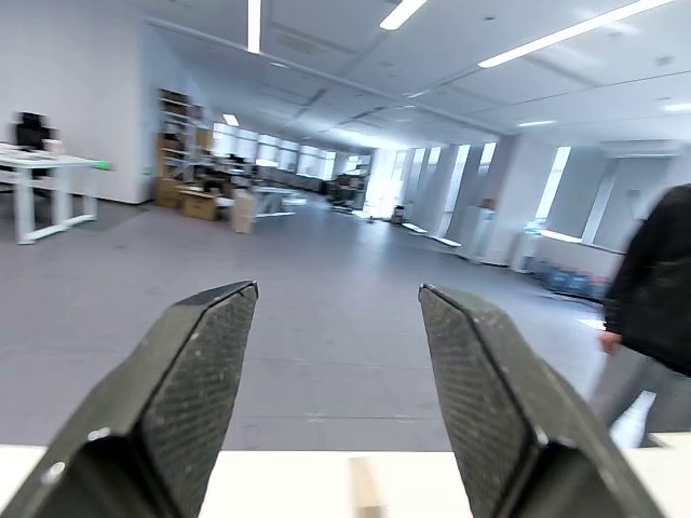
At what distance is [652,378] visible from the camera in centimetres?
106.0

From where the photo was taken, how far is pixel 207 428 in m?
0.069

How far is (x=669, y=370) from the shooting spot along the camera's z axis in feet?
3.363

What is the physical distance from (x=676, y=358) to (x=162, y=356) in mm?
1431

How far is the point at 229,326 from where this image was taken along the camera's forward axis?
7.9 centimetres

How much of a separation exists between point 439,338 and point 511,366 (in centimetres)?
2.3

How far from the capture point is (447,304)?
0.254 ft

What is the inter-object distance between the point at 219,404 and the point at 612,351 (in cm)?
145.5

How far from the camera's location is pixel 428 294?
0.300 feet

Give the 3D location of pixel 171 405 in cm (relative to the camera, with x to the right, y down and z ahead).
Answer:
(-3.0, 2.3, 5.7)

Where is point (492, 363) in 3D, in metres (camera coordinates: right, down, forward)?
(0.027, 0.016, 0.059)

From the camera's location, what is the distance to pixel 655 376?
1.053 metres

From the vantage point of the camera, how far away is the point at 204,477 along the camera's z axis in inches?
2.74

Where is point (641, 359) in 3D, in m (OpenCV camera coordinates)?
(0.974, 0.277, 1.070)

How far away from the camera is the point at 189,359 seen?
2.41 inches
